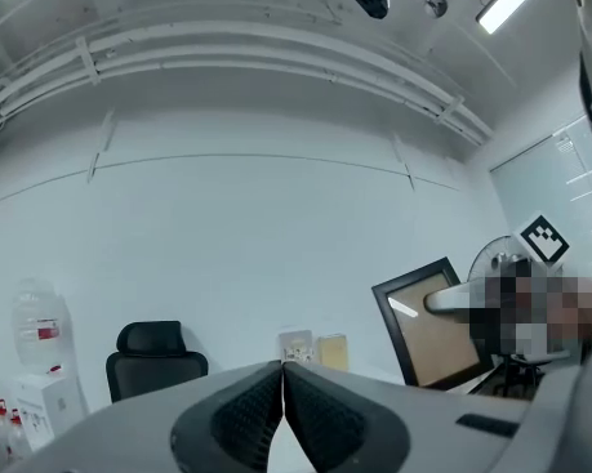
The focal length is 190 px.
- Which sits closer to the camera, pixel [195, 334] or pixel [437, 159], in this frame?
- pixel [195, 334]
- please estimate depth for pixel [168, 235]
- 39.0 inches
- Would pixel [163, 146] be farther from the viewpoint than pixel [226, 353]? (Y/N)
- Y
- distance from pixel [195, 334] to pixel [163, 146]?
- 50.3 inches
